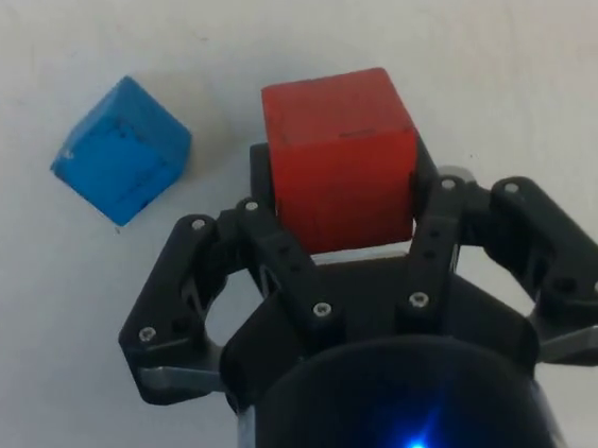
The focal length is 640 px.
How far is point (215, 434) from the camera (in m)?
0.536
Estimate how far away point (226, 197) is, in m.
0.403
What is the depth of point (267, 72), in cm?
35.7
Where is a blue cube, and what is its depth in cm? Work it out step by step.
Position in the image: (121, 150)
Edges: (84, 198), (165, 110)
Size in pixels = √((165 − 84)² + (198 − 110)²) = 120 px
True size ≈ 6.8 cm
Distance = focal length × true size / size in pixels = 640 × 6.8 / 120 = 36.3 cm
